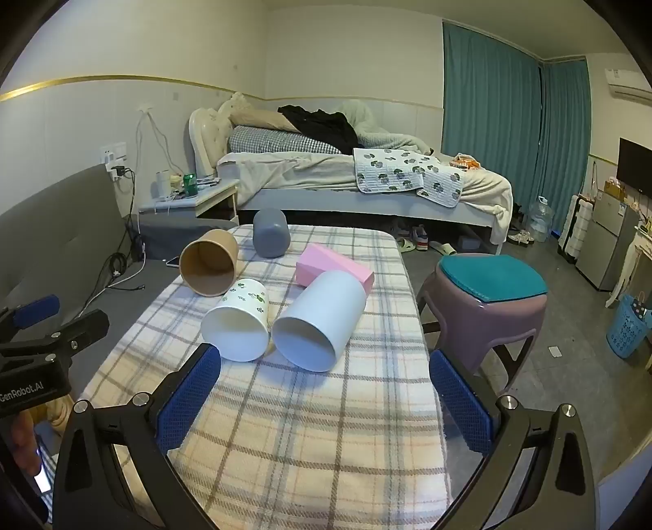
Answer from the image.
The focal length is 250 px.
whats closer to the camera the purple stool @ (487, 301) or the plain white cup @ (338, 304) Answer: The plain white cup
What distance is there between the purple stool @ (487, 301) and the brown paper cup @ (207, 263)? Answer: Roughly 530 millimeters
What distance is the brown paper cup @ (207, 263) from the camera at? Answer: Roughly 403 millimeters
How long is the plain white cup @ (338, 304)? Answer: Roughly 115 millimeters
check: width of the plain white cup @ (338, 304) < 100 millimeters? True or false? Answer: True
